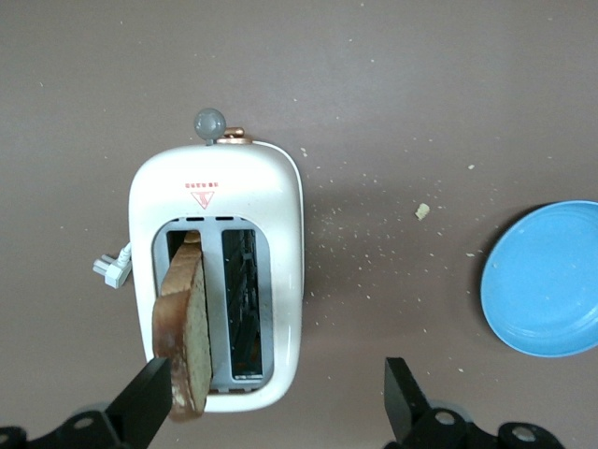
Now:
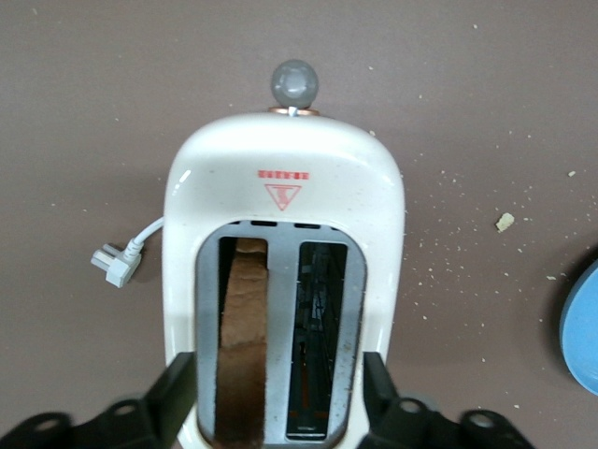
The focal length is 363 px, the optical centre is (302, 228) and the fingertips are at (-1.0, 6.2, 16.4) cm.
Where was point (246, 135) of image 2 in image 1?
[175, 161]
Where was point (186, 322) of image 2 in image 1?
[150, 295]
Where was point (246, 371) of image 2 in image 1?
[175, 306]
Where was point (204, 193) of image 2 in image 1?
[151, 201]
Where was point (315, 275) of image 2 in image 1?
[253, 260]
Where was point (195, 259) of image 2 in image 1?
[151, 247]
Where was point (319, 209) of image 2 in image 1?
[229, 205]
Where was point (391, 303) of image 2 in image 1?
[290, 269]
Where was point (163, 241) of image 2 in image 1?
[130, 238]
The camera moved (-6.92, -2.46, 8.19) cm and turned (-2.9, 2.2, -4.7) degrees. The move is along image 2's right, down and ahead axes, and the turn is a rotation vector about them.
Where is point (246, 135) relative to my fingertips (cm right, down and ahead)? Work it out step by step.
Same point in image 1: (175, 161)
Lens distortion: small
With the camera's turn undone = (175, 161) rotated by (2.9, -2.2, 4.7) degrees = (164, 130)
Shift in x = 164 - 246 = -82 px
Pixels from centre = 164 - 302 = -138 px
Depth = (focal length · move right - pixels from centre · move ahead) / shift = (363 · (-6.92) - (-138) · 8.19) / (-82) = (-2511.96 - (-1130.22)) / (-82) = -1381.74 / (-82) = 16.9 cm
Right of the camera = (x - centre x) · depth / focal length = (246 - 302) · 16.9 / 363 = -2.6 cm
Down from the camera = (y - centre y) · depth / focal length = (135 - 228) · 16.9 / 363 = -4.3 cm
From the fingertips = (right, down, depth) - fingertips = (-2.6, -4.3, 16.9) - (-1.0, 6.2, 16.4) = (-1.6, -10.5, 0.5) cm
Between the fingers? no
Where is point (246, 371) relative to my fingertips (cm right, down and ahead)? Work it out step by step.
Same point in image 1: (175, 306)
Lens distortion: small
With the camera's turn undone = (175, 306) rotated by (2.9, -2.2, 4.7) degrees = (155, 277)
Shift in y = 277 - 371 = -94 px
Pixels from centre = 277 - 228 = 49 px
Depth = (focal length · move down - pixels from centre · move ahead) / shift = (363 · (-2.46) - 49 · 8.19) / (-94) = (-892.98 - 401.31) / (-94) = -1294.29 / (-94) = 13.8 cm
Right of the camera = (x - centre x) · depth / focal length = (246 - 302) · 13.8 / 363 = -2.1 cm
Down from the camera = (y - centre y) · depth / focal length = (371 - 228) · 13.8 / 363 = 5.4 cm
From the fingertips = (right, down, depth) - fingertips = (-2.1, 5.4, 13.8) - (-1.0, 6.2, 16.4) = (-1.1, -0.8, -2.6) cm
Between the fingers? maybe
